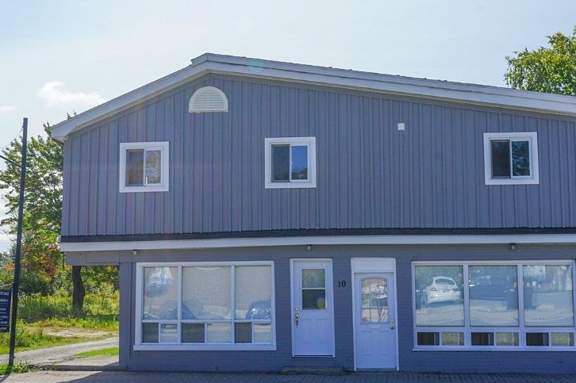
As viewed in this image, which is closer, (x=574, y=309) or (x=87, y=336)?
(x=574, y=309)

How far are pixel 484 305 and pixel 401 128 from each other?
429cm

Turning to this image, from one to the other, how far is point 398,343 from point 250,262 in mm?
3726

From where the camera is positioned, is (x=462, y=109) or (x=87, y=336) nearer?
(x=462, y=109)

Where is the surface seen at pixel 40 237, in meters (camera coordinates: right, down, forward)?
(-15.45, 2.87, 47.94)

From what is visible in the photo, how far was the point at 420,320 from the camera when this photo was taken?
16.6 meters

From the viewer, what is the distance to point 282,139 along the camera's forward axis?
57.3 ft

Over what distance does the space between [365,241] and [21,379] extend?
7.92 meters

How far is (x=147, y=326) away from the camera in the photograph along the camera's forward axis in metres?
17.7

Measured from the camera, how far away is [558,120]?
16.7 meters

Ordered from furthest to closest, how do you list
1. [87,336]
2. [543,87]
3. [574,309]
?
1. [543,87]
2. [87,336]
3. [574,309]

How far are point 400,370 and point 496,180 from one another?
4.63 meters

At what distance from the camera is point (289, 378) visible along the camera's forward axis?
15.7 meters

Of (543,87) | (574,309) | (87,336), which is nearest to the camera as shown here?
(574,309)

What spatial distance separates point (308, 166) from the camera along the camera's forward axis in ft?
56.8

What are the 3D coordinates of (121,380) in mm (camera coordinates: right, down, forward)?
(-3437, 3907, 15888)

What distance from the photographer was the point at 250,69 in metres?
17.6

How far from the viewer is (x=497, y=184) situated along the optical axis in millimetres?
16688

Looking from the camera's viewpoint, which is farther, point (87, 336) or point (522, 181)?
point (87, 336)

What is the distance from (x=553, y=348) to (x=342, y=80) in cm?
738

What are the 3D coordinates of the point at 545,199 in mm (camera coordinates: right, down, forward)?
(5568, 172, 16521)

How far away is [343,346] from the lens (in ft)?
54.5

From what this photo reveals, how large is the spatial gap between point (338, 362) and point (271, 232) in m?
3.18
